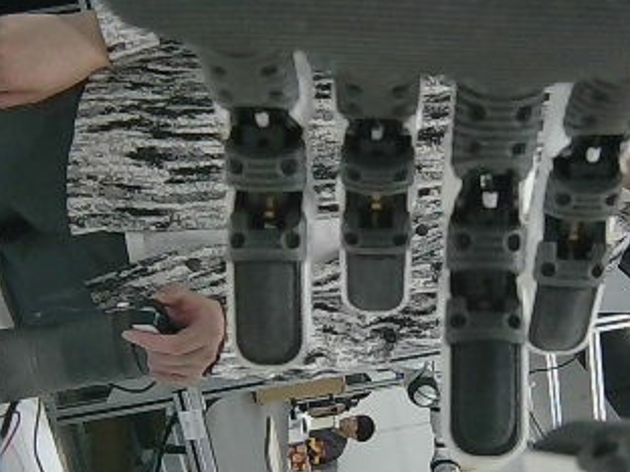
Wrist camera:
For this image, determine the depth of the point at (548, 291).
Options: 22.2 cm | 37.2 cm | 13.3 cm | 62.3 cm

22.2 cm

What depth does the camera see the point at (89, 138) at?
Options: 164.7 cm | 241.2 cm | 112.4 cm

112.4 cm

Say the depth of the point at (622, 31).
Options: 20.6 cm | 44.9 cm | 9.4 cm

9.4 cm

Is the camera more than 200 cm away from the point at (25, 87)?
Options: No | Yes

No

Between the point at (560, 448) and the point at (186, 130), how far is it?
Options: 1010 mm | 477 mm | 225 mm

1010 mm

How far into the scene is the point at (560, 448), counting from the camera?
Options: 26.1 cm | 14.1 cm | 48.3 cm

14.1 cm

